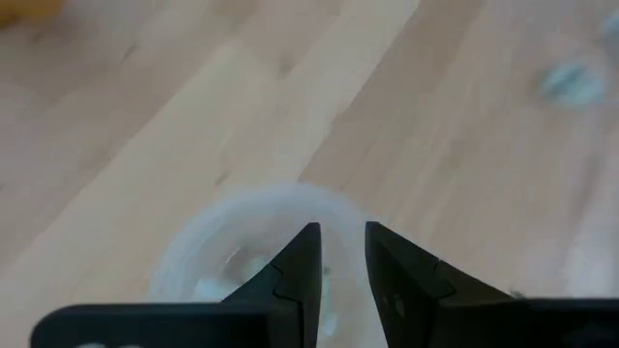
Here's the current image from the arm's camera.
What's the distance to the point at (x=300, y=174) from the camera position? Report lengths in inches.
7.7 in
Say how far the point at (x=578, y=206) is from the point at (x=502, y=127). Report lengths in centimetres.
8.4 cm
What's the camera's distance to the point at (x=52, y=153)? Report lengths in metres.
0.168 m
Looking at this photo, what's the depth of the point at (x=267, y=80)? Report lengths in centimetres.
20.7 cm
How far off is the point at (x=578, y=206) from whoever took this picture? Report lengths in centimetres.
23.7 cm
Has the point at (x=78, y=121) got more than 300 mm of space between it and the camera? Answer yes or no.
No
